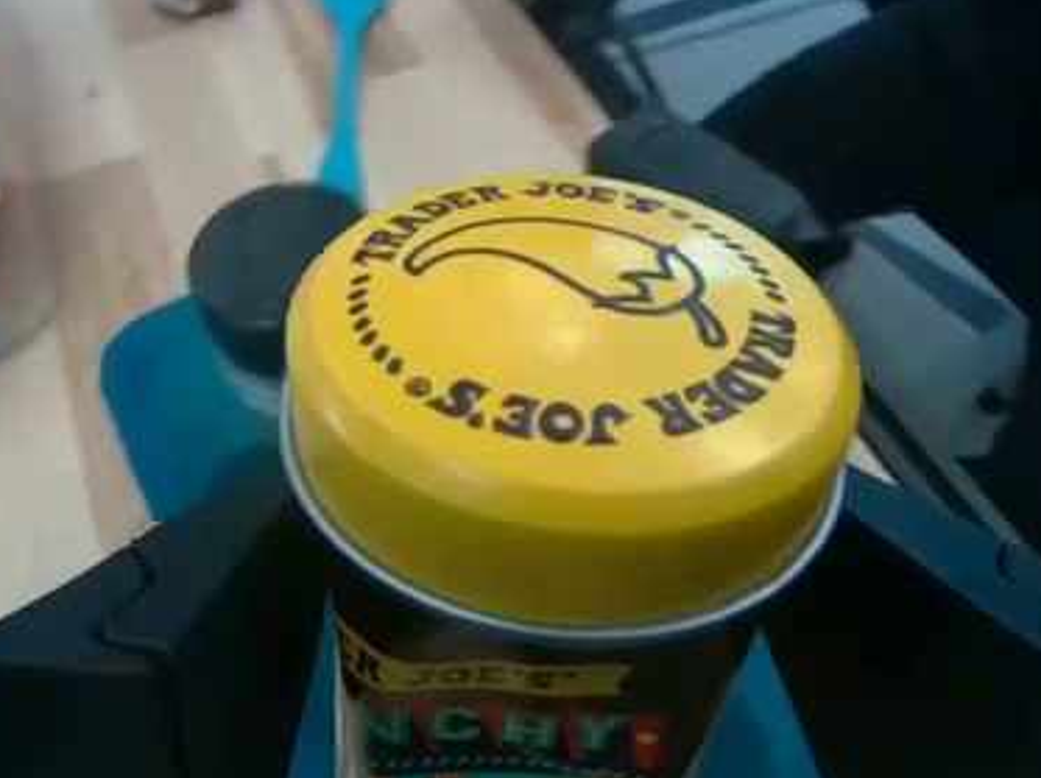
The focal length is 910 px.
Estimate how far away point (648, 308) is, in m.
0.074
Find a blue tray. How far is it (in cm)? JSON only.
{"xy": [182, 419], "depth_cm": 25.3}
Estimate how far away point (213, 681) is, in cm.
6.5
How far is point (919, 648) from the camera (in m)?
0.070
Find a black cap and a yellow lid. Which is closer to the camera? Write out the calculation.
Black cap: at (274, 227), depth ≈ 21.0 cm
Yellow lid: at (579, 375), depth ≈ 6.8 cm
Depths: 6.8 < 21.0
Closer to the camera: yellow lid
